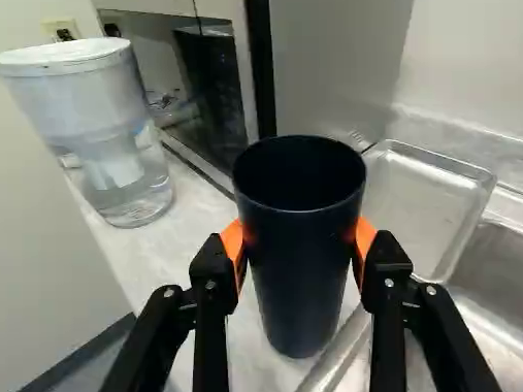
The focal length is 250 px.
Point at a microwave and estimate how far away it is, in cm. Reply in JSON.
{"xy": [331, 59], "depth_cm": 32.6}
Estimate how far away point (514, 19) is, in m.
0.396
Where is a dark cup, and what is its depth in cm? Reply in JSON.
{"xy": [303, 275], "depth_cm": 13.1}
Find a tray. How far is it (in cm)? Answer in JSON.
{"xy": [424, 201], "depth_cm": 45.5}
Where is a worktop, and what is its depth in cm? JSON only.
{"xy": [197, 201], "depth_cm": 44.7}
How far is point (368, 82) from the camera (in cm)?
42.6
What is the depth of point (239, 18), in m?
0.221
